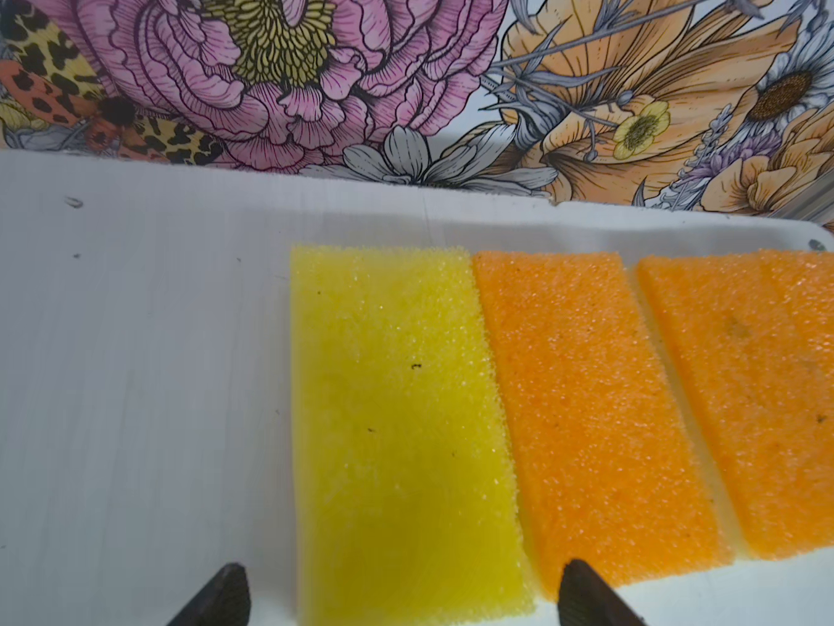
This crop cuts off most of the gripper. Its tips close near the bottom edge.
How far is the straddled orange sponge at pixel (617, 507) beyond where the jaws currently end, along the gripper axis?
3.7 centimetres forward.
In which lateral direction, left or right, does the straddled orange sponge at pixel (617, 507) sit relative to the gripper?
From what I can see, right.
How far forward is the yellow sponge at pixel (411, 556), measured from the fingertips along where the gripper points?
The yellow sponge at pixel (411, 556) is 1.7 centimetres ahead.
